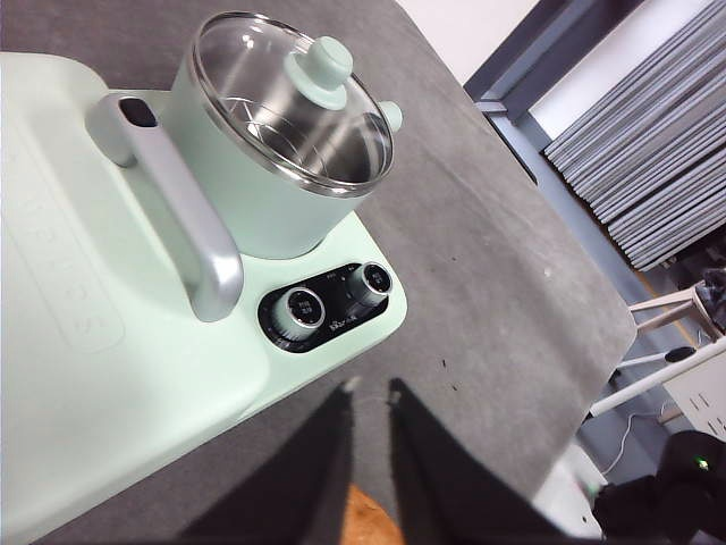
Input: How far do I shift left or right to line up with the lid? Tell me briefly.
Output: About 6.0 centimetres to the left.
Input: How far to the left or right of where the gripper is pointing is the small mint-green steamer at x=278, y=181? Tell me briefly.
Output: For the small mint-green steamer: 5.9 centimetres to the left.
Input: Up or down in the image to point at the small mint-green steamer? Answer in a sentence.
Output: It's up.
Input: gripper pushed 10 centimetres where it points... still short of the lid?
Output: yes
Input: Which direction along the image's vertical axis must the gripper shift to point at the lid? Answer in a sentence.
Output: It's up.
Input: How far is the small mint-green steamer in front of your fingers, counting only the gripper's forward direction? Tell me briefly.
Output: 21.2 centimetres from the fingertips.
